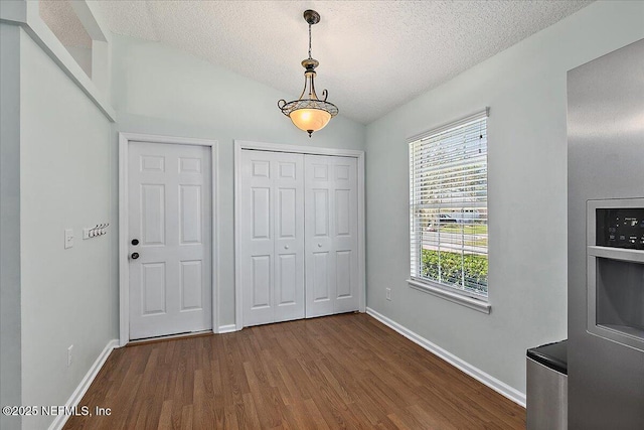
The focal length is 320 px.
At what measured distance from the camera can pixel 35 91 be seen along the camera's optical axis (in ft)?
5.41

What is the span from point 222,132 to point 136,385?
2.44 metres

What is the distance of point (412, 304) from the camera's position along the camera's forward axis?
3217mm

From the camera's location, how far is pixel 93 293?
2611mm

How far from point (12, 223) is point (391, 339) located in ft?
9.90

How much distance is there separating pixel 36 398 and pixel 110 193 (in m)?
1.90

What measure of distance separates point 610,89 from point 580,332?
0.80 meters

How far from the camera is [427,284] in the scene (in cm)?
304

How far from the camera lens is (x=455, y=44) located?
2293 millimetres

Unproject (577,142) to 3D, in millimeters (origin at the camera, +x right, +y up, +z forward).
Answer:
(881, 250, 1100)

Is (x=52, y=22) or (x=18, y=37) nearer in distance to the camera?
(x=18, y=37)

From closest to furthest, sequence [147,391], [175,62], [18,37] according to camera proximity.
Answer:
1. [18,37]
2. [147,391]
3. [175,62]

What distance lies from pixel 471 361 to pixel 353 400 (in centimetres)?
103

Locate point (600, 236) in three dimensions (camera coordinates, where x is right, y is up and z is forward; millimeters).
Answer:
(910, -69, 1041)

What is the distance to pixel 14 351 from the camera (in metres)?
1.50

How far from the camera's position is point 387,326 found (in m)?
3.57

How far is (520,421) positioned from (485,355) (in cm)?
49

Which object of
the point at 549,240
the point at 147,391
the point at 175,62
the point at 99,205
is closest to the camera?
the point at 549,240

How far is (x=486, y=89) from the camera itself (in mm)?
2387

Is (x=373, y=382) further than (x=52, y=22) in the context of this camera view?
No

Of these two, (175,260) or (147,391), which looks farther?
(175,260)

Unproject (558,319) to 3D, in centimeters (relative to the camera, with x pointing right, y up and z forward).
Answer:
(141, -62, 190)

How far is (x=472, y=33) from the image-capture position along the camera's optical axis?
215 centimetres
